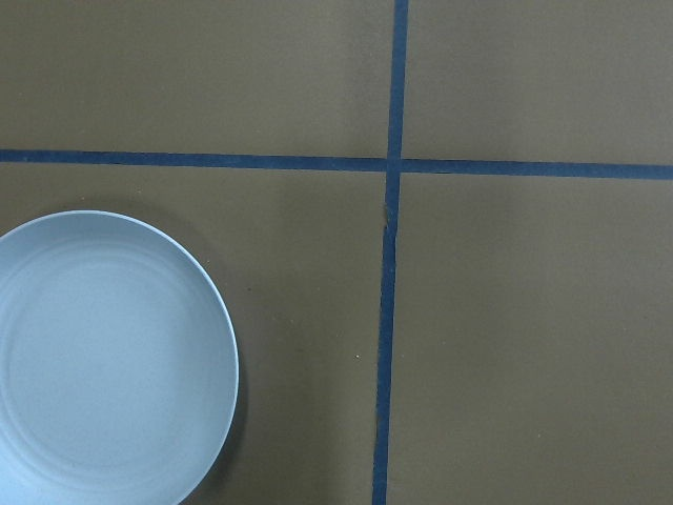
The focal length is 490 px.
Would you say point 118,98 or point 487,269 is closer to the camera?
point 487,269

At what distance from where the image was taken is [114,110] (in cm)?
38.0

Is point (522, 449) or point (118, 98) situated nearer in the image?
point (522, 449)

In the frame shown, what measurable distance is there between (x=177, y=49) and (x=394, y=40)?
0.168 meters

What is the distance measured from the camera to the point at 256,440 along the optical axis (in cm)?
36.0

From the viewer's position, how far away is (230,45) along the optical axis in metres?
0.375

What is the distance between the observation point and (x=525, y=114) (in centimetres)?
35.5

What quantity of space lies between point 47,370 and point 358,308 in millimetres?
241

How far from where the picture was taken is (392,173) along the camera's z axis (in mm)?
361

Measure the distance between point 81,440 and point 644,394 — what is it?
410 mm

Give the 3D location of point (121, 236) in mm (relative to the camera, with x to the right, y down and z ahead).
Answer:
(-160, -11, 360)

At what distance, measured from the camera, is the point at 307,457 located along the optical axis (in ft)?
1.169

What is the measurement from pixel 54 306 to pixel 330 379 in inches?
8.57

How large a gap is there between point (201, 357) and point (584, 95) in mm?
338

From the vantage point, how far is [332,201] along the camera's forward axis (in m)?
0.363

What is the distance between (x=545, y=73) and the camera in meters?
0.355

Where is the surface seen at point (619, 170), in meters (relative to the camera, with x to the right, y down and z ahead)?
(0.202, -0.057, 0.348)

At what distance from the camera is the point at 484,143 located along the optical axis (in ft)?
1.169

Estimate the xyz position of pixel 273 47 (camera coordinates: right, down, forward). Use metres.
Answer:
(-0.049, -0.155, 0.372)

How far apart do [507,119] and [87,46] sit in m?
0.330
